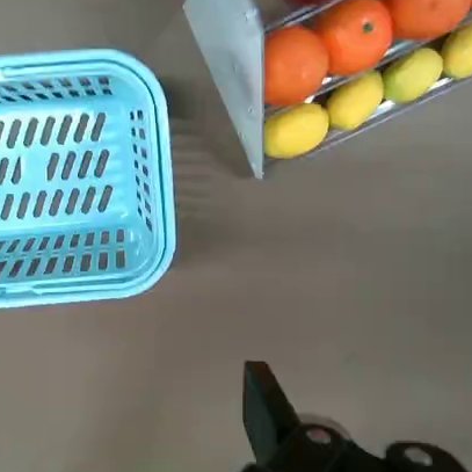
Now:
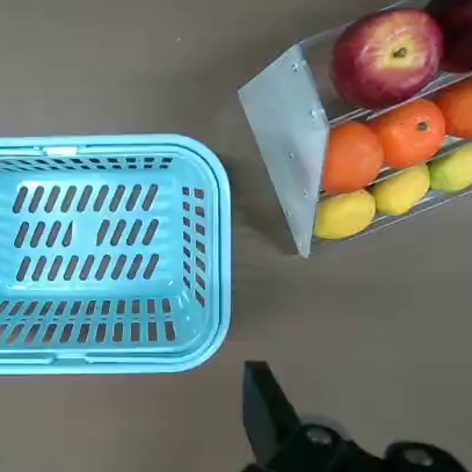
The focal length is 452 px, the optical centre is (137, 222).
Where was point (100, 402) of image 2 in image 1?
[65, 337]
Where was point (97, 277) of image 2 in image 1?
[51, 213]
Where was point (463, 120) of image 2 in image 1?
[410, 19]
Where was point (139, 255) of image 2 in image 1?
[92, 188]
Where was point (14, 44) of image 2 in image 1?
out of view
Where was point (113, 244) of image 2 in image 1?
[64, 178]
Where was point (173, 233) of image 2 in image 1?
[125, 163]
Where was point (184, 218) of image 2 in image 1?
[134, 145]
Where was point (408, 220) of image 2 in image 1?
[363, 135]
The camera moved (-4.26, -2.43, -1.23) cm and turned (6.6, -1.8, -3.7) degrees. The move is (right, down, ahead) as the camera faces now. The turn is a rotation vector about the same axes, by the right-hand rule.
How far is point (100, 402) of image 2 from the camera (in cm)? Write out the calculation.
Match in image 1: (65, 337)
Lens distortion: small
Without the rotation = (65, 337) rotated by (-6.6, 1.8, 3.7) degrees = (68, 389)
Parallax in x = 68 - 100 = -32 px
Pixels from centre = 68 - 137 = -69 px
Depth = (focal length × move right - pixels from centre × move ahead) / parallax = (452 × (-4.26) - (-69) × (-1.23)) / (-32) = (-1925.52 - 84.87) / (-32) = -2010.39 / (-32) = 62.8 cm
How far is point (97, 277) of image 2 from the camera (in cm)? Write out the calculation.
Match in image 1: (51, 213)
Lens distortion: small
Without the rotation = (51, 213) rotated by (-6.6, 1.8, 3.7) degrees = (64, 260)
Parallax in x = 64 - 97 = -33 px
Pixels from centre = 64 - 137 = -73 px
Depth = (focal length × move right - pixels from centre × move ahead) / parallax = (452 × (-4.26) - (-73) × (-1.23)) / (-33) = (-1925.52 - 89.79) / (-33) = -2015.31 / (-33) = 61.1 cm
